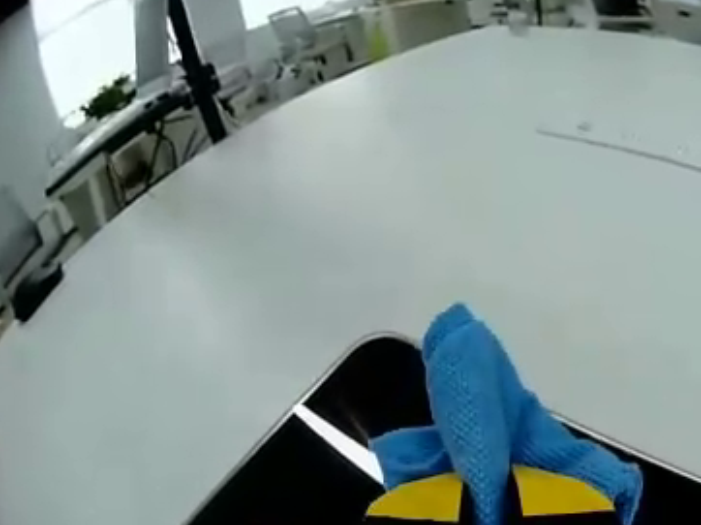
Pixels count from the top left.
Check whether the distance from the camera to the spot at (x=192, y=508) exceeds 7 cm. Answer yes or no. yes
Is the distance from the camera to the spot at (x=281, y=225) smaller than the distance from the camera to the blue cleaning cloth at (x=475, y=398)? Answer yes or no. no
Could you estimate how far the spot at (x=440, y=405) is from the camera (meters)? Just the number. 0.115
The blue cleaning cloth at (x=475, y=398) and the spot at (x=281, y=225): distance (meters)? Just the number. 0.225
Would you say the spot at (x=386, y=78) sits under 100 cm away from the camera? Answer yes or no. yes
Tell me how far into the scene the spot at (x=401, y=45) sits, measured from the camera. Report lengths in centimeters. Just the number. 330.2
